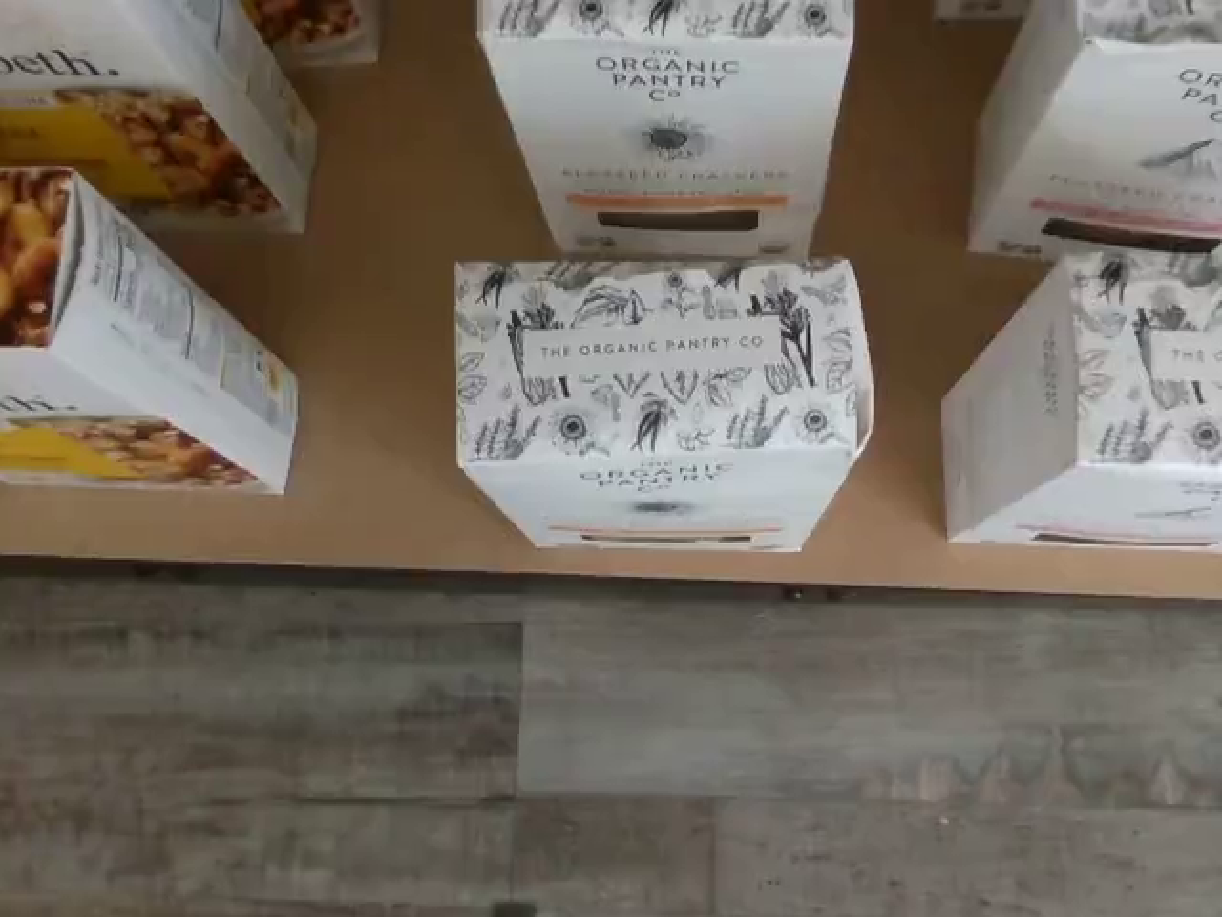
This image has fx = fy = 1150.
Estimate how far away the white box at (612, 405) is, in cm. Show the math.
True size ≈ 12.2 cm
Edges: (459, 407), (871, 404)
Size in the image = √((871 − 459)² + (407 − 404)²) = 412 px
Depth = focal length × true size ÷ size in the image = 1150 × 12.2 ÷ 412 = 34.1 cm
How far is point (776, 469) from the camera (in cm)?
36.0
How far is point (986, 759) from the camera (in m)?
0.558
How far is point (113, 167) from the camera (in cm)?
48.9
